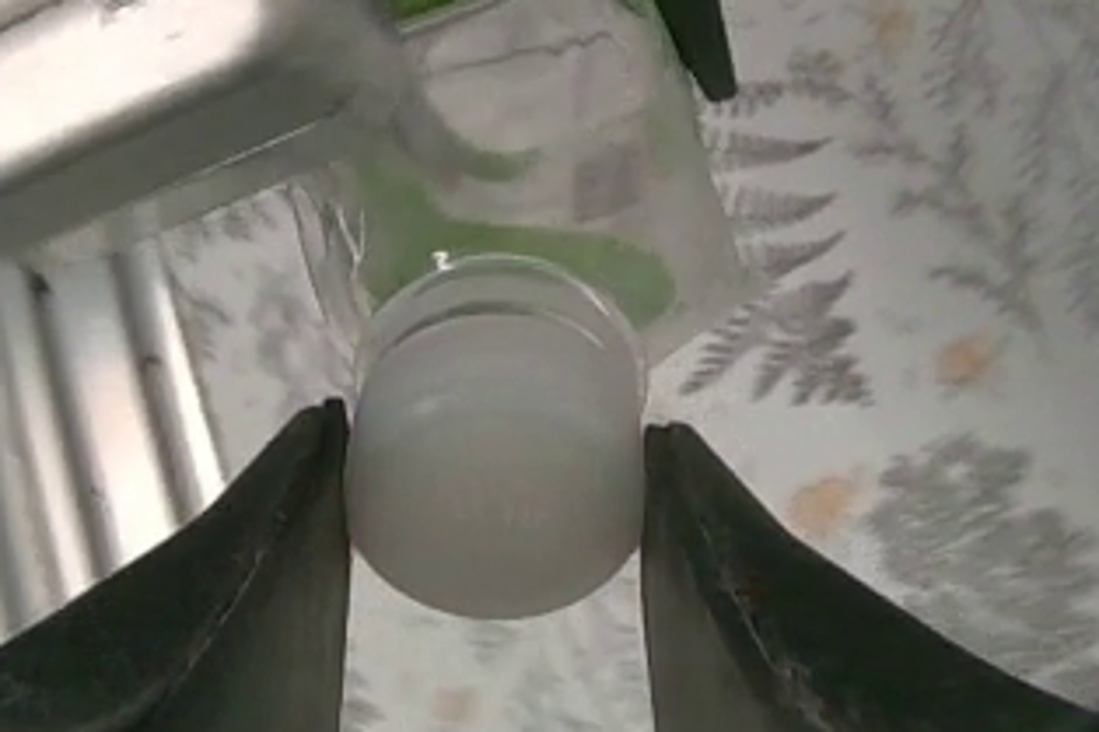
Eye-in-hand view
Operator: Give your best guess for how wide the white cap is. Answer in cm.
Robot: 2.9 centimeters
